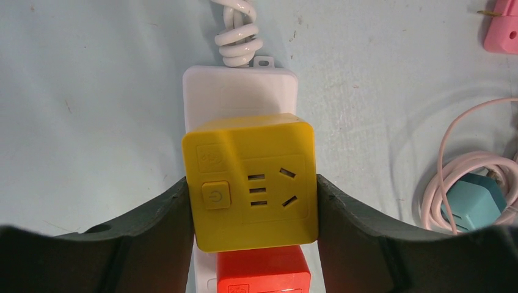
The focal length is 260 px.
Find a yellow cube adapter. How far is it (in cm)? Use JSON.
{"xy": [248, 154], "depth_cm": 11.3}
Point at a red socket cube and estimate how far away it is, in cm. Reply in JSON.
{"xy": [267, 270], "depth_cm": 16.2}
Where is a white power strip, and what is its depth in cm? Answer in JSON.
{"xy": [227, 93], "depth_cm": 17.5}
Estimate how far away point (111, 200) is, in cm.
22.7
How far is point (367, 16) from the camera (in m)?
0.196
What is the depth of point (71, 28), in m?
0.179
